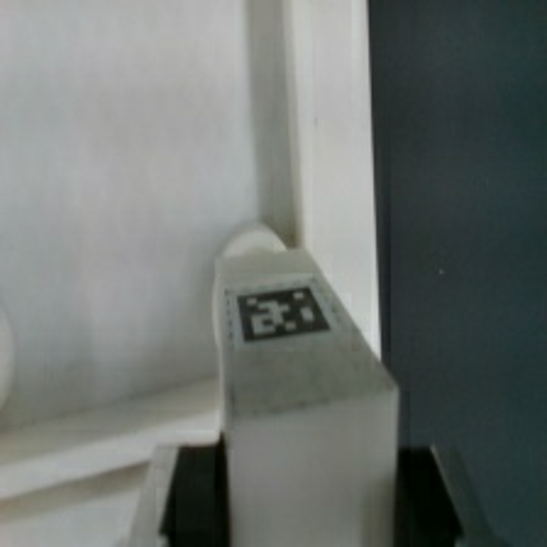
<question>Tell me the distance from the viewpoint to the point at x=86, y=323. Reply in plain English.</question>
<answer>Around 15.7 centimeters.</answer>
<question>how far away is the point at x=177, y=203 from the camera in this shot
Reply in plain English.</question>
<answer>It's about 15.9 centimeters away.</answer>
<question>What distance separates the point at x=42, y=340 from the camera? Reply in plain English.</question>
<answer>The camera is 15.5 centimeters from the point at x=42, y=340.</answer>
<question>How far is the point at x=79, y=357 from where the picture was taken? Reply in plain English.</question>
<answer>About 15.8 centimeters from the camera.</answer>
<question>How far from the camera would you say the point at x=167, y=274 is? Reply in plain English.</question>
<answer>Its depth is about 16.0 centimeters.</answer>
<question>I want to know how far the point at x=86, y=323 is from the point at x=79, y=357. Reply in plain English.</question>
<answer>The distance is about 0.9 centimeters.</answer>
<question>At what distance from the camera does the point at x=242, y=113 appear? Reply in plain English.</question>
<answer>I'd estimate 16.0 centimeters.</answer>
